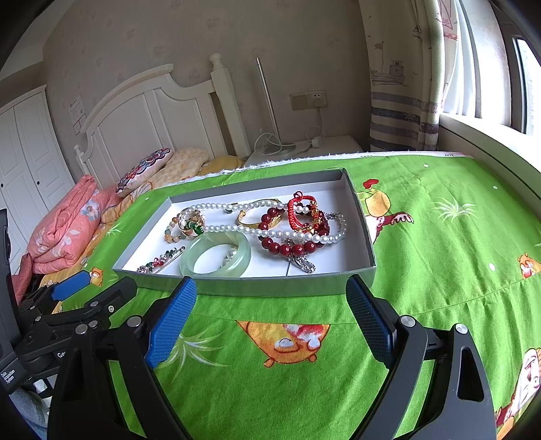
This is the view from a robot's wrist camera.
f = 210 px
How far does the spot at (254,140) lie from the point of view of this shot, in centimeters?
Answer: I'd estimate 102.9 cm.
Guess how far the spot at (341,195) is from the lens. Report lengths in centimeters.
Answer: Estimated at 25.7 cm.
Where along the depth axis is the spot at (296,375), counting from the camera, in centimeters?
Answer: It's 11.4 cm away.
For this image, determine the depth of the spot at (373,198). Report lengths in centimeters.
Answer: Depth: 24.8 cm.
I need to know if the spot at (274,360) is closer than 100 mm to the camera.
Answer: No
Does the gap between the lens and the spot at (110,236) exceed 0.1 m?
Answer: Yes
